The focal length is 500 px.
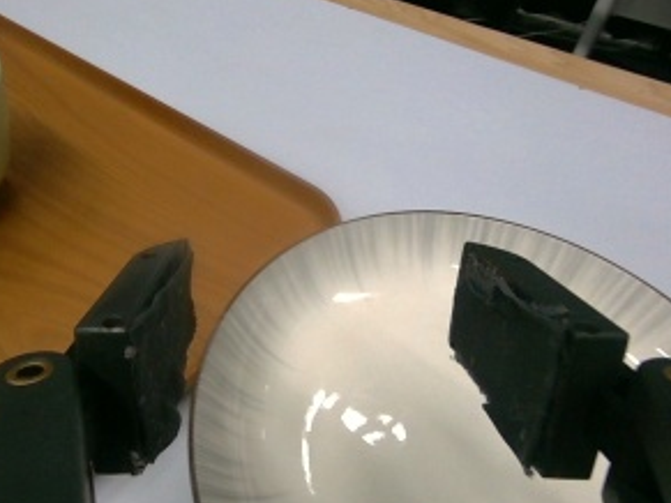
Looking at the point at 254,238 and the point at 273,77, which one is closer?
the point at 254,238

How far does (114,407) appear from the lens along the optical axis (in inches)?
2.66

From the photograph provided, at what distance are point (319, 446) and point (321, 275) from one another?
64 mm

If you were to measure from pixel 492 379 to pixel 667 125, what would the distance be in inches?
13.35

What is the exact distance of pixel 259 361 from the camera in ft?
0.572

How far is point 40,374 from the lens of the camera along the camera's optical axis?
63 millimetres

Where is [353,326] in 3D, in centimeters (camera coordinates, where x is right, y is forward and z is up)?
(0.7, 19.7, -2.9)

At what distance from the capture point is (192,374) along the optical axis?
0.180m

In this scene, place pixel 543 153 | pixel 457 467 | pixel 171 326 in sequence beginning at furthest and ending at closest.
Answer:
pixel 543 153 > pixel 457 467 > pixel 171 326

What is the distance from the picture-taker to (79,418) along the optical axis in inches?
2.14

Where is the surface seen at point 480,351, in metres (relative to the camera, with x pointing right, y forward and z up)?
(0.026, 0.094, -0.018)

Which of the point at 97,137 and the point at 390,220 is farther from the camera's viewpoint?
the point at 97,137

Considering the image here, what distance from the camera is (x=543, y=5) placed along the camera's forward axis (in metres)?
1.665

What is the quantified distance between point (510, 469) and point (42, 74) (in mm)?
358

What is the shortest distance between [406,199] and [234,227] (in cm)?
9.4

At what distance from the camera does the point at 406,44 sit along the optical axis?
0.406 meters

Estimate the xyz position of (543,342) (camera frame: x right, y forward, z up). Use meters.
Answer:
(0.030, 0.076, -0.013)

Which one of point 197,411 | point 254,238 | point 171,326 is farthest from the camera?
point 254,238

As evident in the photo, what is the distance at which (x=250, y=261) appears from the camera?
22.6 cm

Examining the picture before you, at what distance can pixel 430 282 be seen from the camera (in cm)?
21.2

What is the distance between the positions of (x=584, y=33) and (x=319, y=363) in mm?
1663

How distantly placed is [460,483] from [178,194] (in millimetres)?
181

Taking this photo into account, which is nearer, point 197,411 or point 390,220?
point 197,411
